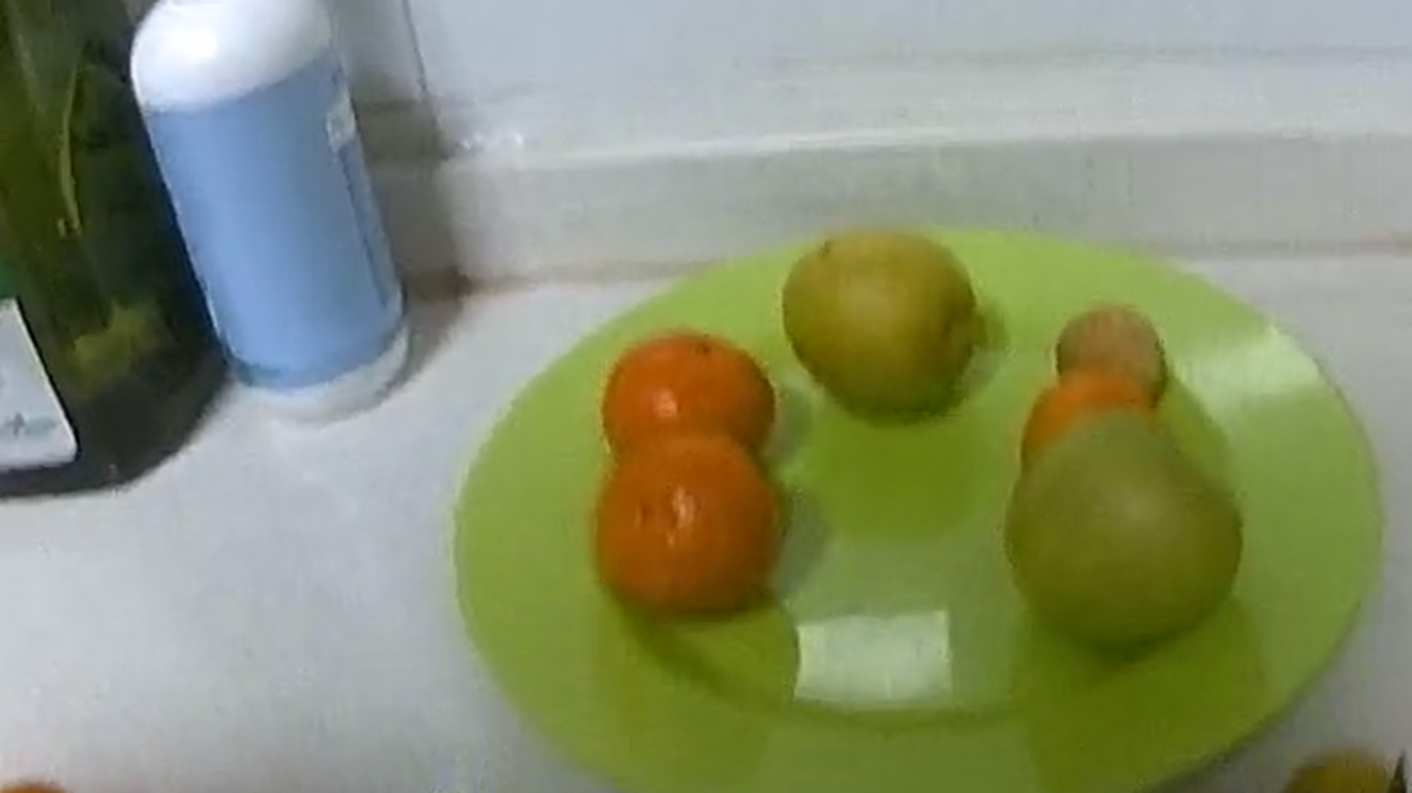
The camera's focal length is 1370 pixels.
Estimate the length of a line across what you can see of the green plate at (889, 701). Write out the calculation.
Physical span ≈ 21.6 cm
Edges: (459, 599), (1376, 482)
Span in pixels = sqrt((1376 - 459)^2 + (599 - 482)^2) = 924 px
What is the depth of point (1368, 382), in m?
0.376
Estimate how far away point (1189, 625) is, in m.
0.282
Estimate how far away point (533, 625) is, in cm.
29.9
